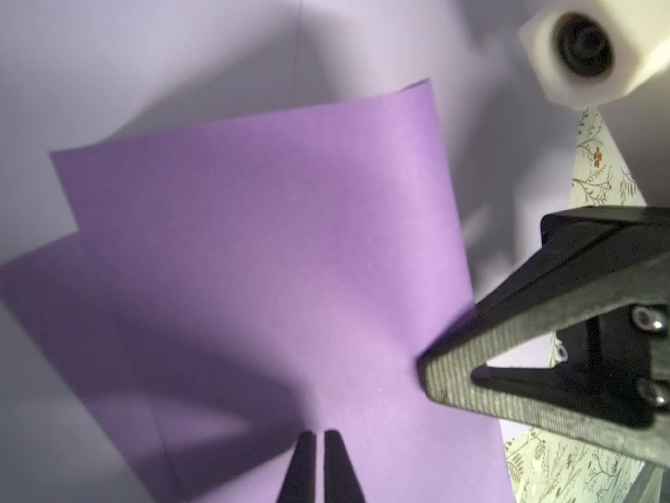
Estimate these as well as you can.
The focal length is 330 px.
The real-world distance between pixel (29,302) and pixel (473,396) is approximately 11.7 centimeters.
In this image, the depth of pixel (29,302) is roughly 6.2 centimeters.
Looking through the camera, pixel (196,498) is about 8.4 centimeters away.
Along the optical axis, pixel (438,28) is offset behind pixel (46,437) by 5.6 centimeters.
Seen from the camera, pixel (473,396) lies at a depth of 10.4 centimeters.
